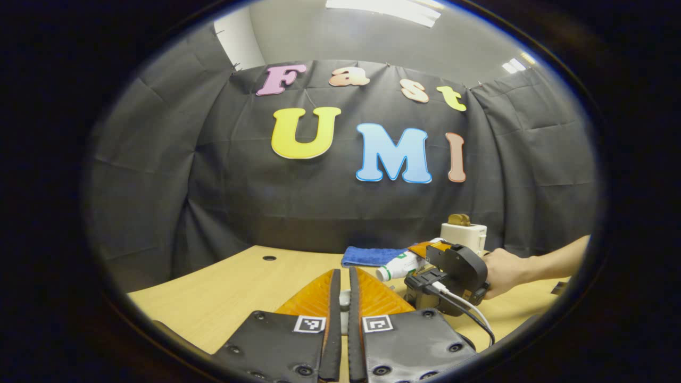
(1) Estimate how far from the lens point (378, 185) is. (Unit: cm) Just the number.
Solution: 75.4
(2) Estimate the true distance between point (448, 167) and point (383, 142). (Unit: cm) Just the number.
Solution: 39.0
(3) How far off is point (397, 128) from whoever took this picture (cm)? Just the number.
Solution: 78.9
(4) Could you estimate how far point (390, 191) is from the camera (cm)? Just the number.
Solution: 75.1
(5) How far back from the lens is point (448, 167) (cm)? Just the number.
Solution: 77.2
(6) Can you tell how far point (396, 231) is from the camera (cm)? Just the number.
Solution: 75.2
